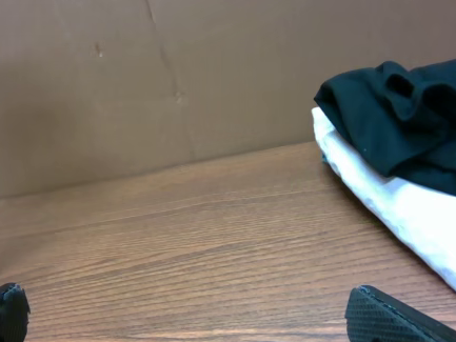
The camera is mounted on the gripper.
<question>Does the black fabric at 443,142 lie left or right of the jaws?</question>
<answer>right</answer>
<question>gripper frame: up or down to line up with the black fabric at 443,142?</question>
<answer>Down.</answer>
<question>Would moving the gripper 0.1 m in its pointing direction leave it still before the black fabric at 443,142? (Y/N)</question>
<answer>Y.</answer>
